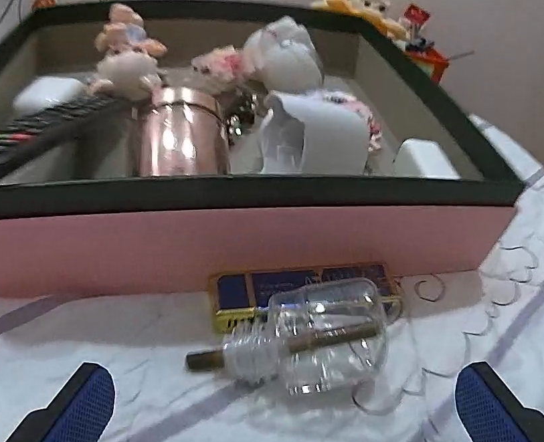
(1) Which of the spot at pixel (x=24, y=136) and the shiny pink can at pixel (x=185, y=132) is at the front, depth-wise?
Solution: the spot at pixel (x=24, y=136)
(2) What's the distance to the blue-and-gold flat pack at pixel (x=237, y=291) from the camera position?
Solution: roughly 16 cm
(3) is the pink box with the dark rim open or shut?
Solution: open
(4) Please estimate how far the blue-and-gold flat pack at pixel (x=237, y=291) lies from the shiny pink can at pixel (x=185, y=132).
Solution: roughly 7 cm
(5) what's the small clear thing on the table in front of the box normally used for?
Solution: holding liquid
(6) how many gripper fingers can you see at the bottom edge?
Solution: two
